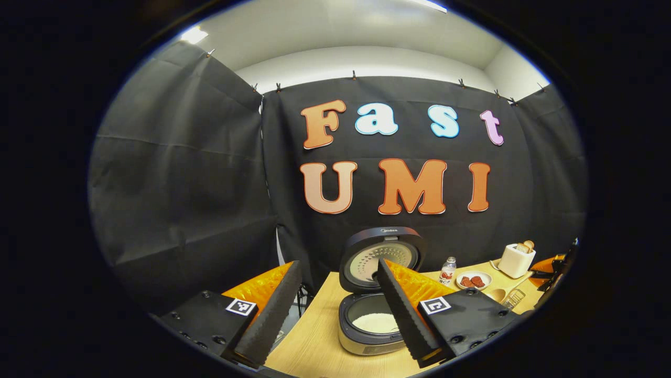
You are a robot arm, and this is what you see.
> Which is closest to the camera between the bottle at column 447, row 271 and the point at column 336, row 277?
The bottle at column 447, row 271.
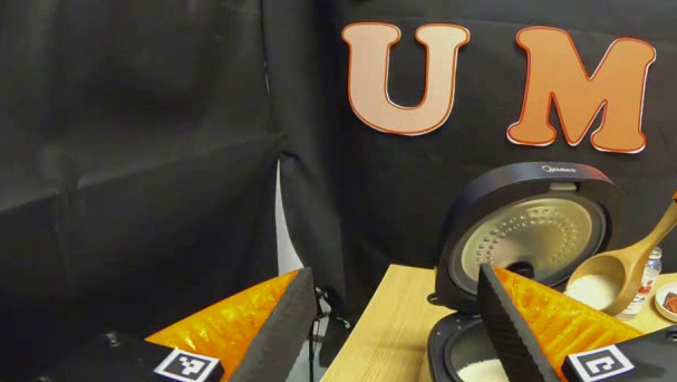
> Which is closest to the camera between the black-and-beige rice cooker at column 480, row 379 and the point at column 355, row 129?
The black-and-beige rice cooker at column 480, row 379.
